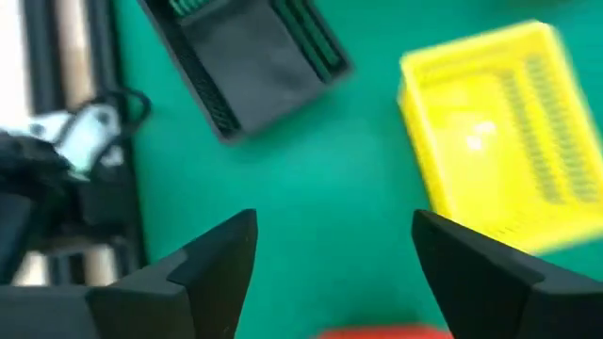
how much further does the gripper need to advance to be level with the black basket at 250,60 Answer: Still 199 mm.
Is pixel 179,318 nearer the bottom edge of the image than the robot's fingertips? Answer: Yes.
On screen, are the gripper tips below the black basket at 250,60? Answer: Yes.
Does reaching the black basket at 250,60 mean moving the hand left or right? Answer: Going by the photo, left.
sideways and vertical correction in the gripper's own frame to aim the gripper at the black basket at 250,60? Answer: Shift 60 mm left and 56 mm up.
